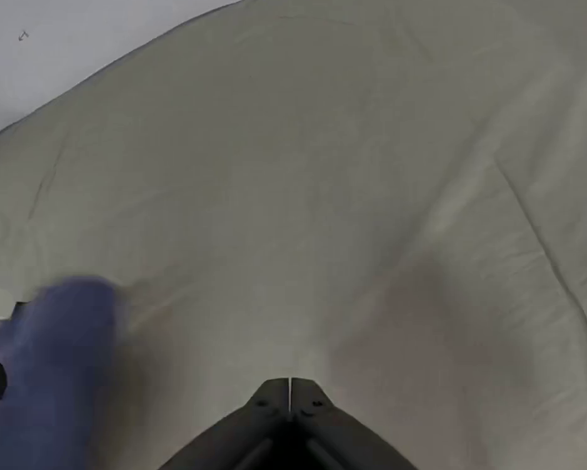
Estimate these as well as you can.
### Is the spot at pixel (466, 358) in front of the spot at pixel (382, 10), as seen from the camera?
yes

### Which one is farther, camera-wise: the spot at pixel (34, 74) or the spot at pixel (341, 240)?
the spot at pixel (34, 74)

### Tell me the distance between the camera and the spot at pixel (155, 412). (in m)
approx. 0.240 metres

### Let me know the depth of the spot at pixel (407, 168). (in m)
approx. 0.295 metres

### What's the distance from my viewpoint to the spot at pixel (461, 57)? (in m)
approx. 0.364 metres

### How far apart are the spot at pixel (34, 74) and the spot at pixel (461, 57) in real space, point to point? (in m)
approx. 1.383 metres

